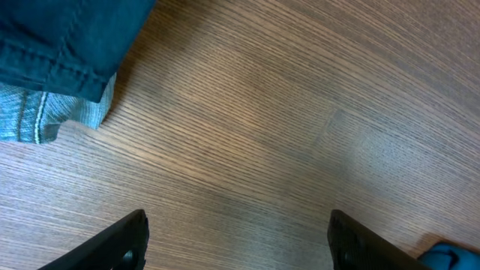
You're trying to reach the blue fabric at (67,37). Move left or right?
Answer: Left
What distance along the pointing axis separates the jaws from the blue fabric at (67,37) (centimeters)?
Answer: ~3.2cm
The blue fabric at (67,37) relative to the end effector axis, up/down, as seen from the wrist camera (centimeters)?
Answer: 6.5cm up
